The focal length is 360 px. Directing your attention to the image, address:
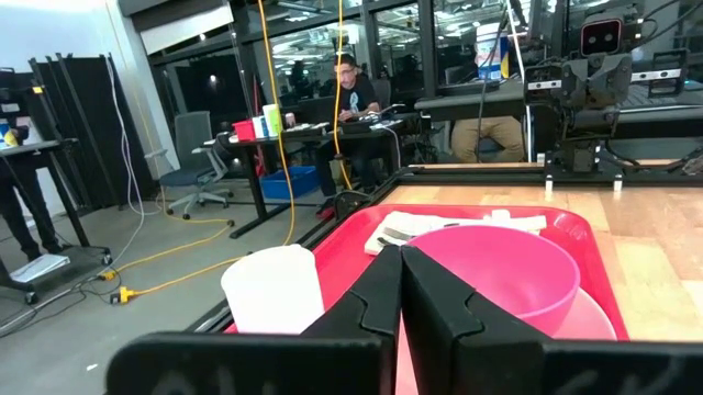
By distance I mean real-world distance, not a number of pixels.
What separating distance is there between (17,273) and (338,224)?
10.686ft

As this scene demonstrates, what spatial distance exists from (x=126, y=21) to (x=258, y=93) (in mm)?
2076

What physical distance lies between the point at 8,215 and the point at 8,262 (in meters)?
0.438

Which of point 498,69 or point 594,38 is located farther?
point 498,69

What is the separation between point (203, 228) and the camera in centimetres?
341.2

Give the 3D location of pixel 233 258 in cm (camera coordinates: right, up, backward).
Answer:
(-91.3, -43.2, -267.2)

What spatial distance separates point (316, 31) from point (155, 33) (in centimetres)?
222.3

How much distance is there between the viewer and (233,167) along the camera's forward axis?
4.317 m

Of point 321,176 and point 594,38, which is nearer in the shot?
point 594,38

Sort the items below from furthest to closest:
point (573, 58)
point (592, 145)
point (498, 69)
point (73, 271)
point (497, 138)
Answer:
point (73, 271) → point (497, 138) → point (498, 69) → point (592, 145) → point (573, 58)

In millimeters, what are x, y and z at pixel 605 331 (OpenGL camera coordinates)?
(209, -109, -293)

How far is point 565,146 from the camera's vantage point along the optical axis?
66.4cm

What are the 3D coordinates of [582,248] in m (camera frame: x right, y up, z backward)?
(0.283, -0.059, -0.438)

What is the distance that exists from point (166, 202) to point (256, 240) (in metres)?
1.963

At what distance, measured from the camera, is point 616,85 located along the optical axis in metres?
0.456

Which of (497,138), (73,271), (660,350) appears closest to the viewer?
(660,350)

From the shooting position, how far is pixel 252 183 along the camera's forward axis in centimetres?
326.8

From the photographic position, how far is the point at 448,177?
0.797 meters

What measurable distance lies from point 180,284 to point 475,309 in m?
2.683

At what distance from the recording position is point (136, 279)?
2591 millimetres

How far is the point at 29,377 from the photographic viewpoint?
68.09 inches

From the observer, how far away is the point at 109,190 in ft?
13.965
